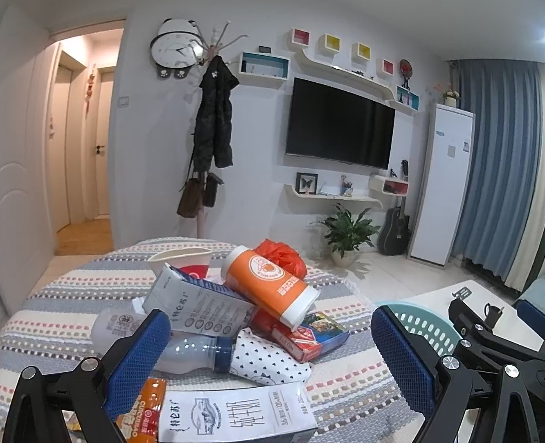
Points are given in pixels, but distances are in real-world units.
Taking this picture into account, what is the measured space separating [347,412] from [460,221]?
2857mm

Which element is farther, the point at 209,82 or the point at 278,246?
the point at 209,82

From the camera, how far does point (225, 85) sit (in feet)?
4.232

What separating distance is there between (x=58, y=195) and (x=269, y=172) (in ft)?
8.452

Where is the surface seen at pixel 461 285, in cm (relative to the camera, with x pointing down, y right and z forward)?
(35.0, 110.1, 112.2)

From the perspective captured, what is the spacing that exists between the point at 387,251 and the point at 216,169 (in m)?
1.907

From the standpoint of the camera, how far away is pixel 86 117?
2.384 m

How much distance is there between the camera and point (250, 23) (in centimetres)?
151.4

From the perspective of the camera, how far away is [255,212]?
2.023m

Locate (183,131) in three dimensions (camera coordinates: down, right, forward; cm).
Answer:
(-65.8, -63.5, 165.6)

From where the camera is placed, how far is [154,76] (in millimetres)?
1452

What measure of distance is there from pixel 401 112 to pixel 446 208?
42.46 inches

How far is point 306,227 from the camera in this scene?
221.2cm

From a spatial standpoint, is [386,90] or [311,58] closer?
[311,58]

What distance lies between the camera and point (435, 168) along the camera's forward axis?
83.90 inches

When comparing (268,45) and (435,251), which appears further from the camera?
(435,251)

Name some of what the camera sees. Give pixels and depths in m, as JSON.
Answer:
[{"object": "orange snack packet", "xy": [142, 416], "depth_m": 0.138}, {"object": "flat white milk carton", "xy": [237, 418], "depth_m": 0.157}]

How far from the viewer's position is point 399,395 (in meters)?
0.217
